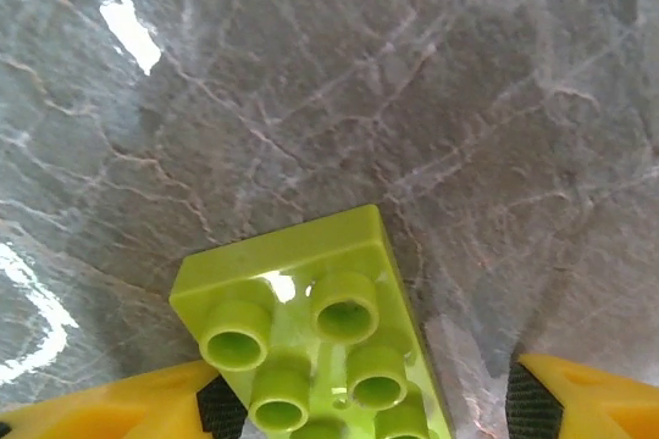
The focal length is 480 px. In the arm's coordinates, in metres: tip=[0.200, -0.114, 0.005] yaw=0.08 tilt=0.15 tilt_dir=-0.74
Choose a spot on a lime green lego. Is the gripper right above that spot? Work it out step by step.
Lime green lego: at (336, 368)
Going straight down, the gripper lands at: (373, 376)
Gap right in the image ≈ -0.007 m
Gap up in the image ≈ 0.017 m
Image right, in the arm's axes = (cos(yaw), sin(yaw)) = (cos(0.08), sin(0.08)) = (0.997, 0.080)
Image up, in the arm's axes = (-sin(yaw), cos(yaw)) = (-0.080, 0.997)
Move = gap right * image right + gap up * image up = -0.007 * (0.997, 0.080) + 0.017 * (-0.080, 0.997) = (-0.008, 0.016) m
New position = tip + move = (0.200, -0.114) + (-0.008, 0.016) = (0.192, -0.098) m
Distance to move = sqrt((-0.008)^2 + 0.016^2) = 0.018 m
Lined up (within 0.02 m)? 0.018 < 0.02, so yes
